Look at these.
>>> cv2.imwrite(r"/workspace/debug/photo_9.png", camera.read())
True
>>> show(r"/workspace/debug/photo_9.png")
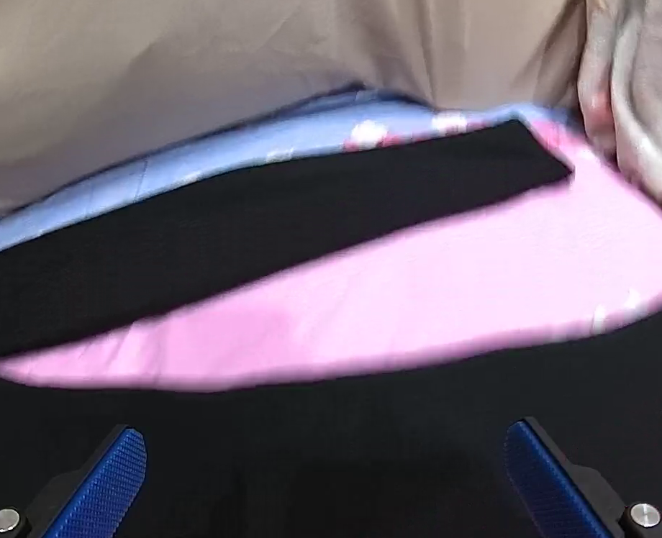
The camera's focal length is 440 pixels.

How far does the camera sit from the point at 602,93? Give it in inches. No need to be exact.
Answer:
Around 15 in.
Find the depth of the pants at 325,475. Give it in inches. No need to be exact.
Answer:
Around 7 in.
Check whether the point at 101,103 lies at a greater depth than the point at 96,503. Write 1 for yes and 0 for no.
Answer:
1
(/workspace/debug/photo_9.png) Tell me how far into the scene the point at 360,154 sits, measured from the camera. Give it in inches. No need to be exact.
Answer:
Around 16 in.
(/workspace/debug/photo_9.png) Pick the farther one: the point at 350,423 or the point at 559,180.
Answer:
The point at 559,180.
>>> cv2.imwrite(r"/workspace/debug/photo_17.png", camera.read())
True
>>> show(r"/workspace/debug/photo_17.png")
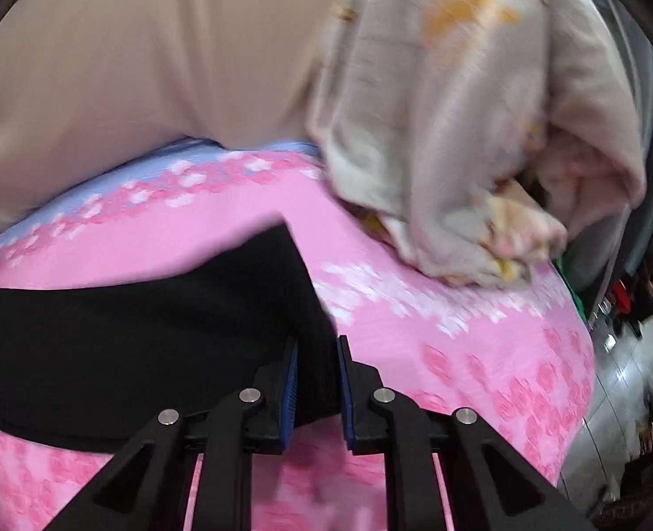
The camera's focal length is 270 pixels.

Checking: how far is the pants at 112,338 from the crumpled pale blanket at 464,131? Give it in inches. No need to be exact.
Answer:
Around 14 in.
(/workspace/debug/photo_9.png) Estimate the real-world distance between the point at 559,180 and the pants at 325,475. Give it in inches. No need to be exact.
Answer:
Around 13 in.
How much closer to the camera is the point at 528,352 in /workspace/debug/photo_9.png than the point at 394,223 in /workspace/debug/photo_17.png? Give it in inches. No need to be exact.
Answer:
3 in.
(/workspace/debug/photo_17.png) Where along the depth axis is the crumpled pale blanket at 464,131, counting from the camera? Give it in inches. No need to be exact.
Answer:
Around 8 in.
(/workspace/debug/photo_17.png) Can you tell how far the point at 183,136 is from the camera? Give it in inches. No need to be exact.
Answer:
Around 17 in.
